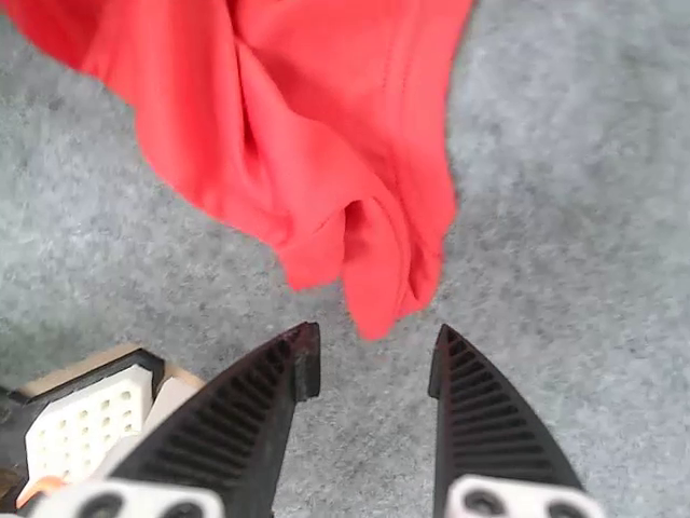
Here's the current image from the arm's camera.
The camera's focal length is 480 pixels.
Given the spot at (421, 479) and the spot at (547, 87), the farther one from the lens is the spot at (421, 479).
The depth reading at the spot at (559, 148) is 0.23 metres.
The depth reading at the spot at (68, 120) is 0.20 metres.
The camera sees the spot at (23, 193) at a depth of 0.21 metres.
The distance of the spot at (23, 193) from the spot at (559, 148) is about 0.24 metres.
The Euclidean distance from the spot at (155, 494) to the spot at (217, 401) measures 0.03 metres.
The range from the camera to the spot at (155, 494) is 0.07 metres.
